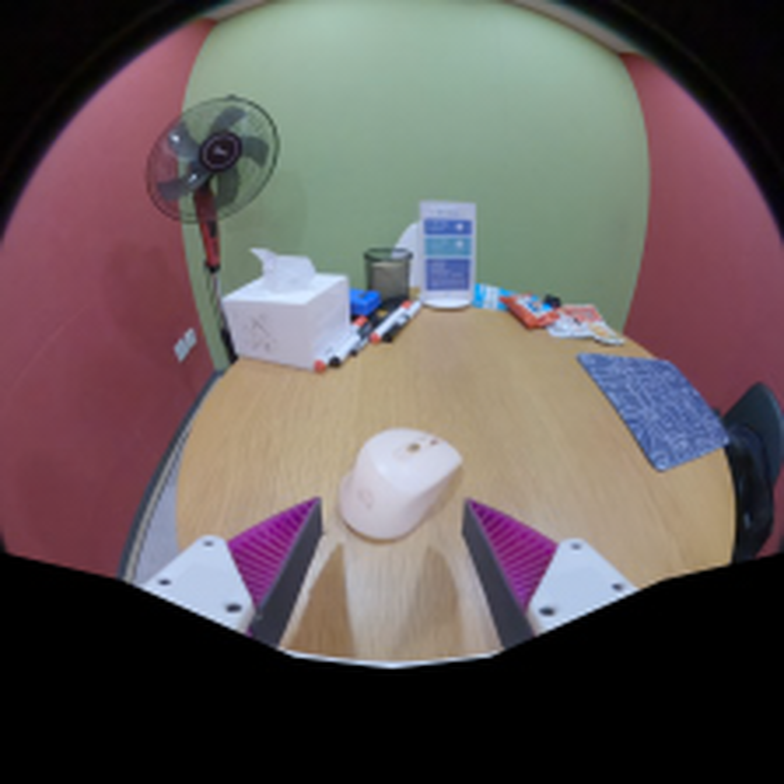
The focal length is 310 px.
Question: Which one is farther, camera-wise: the fan at (218,173) or the white mouse at (397,474)?
Answer: Ranking the fan at (218,173) and the white mouse at (397,474) by depth, the farther comes out as the fan.

Question: Would you mind estimating how wide the white mouse at (397,474) is?
Answer: The real-world width of the white mouse at (397,474) is close to 7.0 centimetres.

